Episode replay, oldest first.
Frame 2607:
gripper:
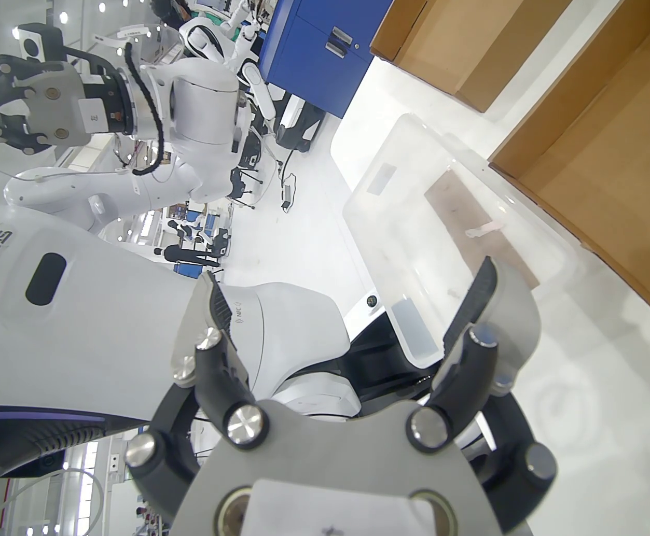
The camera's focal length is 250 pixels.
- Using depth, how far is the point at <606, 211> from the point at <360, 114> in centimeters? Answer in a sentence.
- As the crow flies, the point at <606, 211> to the point at <360, 114> is 52.6 cm.
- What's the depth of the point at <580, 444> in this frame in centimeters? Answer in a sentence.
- Relative to the camera, the point at <580, 444> sits at a depth of 21.9 cm.
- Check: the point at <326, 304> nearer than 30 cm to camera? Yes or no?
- no
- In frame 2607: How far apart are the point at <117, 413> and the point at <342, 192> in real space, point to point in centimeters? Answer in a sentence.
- The vector from the point at <117, 413> to the point at <342, 192> has a length of 178.8 cm.
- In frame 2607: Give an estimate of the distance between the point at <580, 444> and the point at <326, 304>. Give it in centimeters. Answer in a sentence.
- The point at <580, 444> and the point at <326, 304> sit about 41.2 cm from each other.
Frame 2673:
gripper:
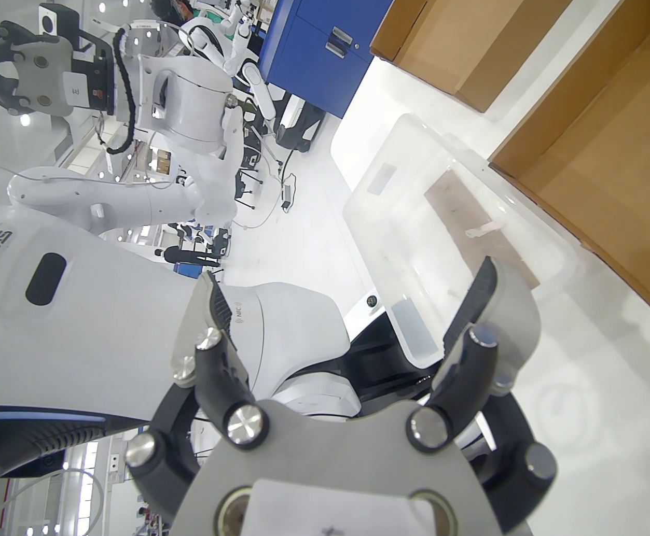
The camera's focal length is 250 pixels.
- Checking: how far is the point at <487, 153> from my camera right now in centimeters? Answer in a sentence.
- As far as I can tell, the point at <487, 153> is 32.9 cm from the camera.
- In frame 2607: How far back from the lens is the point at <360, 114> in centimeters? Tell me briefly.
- The scene depth at the point at <360, 114> is 58.8 cm.
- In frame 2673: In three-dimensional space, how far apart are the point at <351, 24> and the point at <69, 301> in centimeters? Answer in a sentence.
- The actual distance between the point at <351, 24> and the point at <69, 301> is close to 152.2 cm.
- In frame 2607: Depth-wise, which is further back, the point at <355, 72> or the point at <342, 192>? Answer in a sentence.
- Between the point at <342, 192> and the point at <355, 72>, the one that lies farther from the camera is the point at <342, 192>.
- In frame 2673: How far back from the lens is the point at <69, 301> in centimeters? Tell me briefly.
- The scene depth at the point at <69, 301> is 26.1 cm.
